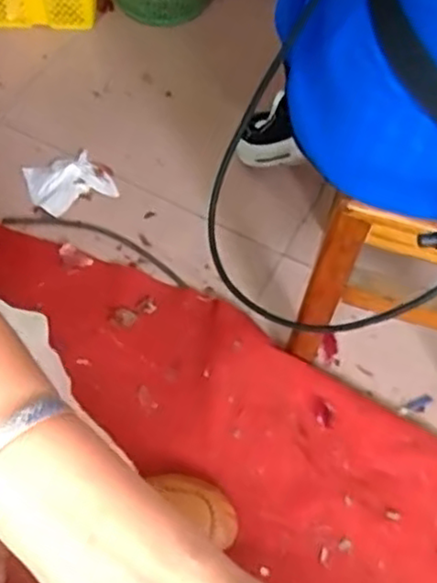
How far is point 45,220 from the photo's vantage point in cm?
94.5

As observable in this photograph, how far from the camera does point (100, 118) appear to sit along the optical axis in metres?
1.056

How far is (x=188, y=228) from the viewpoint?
0.950m

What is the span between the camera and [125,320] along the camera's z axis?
875mm

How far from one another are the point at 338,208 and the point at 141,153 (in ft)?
1.541

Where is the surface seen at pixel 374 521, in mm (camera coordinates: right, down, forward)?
(161, 241, 781)

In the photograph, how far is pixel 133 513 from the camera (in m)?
0.274

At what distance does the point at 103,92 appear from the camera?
1.078 metres

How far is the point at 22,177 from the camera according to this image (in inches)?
38.35

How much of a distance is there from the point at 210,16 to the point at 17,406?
1.142 metres

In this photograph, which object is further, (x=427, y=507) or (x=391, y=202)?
(x=427, y=507)

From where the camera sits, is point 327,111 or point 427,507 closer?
point 327,111

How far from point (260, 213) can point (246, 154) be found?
94mm

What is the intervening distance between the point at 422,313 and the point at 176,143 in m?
0.484

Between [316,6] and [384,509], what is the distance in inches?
20.92

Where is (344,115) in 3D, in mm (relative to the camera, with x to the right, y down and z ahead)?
(95, -137, 540)

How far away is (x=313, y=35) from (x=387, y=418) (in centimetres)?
45.9

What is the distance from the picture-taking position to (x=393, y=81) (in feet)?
1.580

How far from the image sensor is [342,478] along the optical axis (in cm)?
79.4

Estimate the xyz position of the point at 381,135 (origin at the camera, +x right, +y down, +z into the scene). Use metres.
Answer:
(0.119, -0.117, 0.525)
